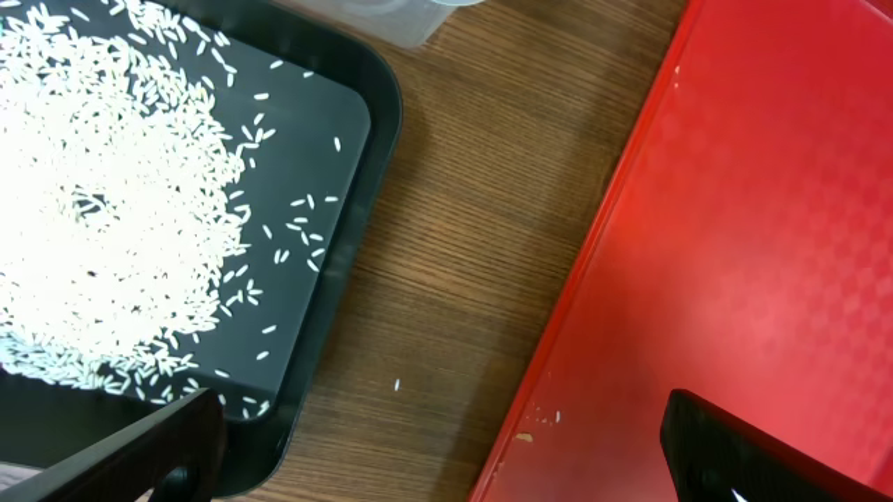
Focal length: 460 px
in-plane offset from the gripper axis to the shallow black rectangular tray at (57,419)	Left 16.2 cm, then down 7.2 cm
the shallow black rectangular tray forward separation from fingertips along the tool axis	6.6 cm
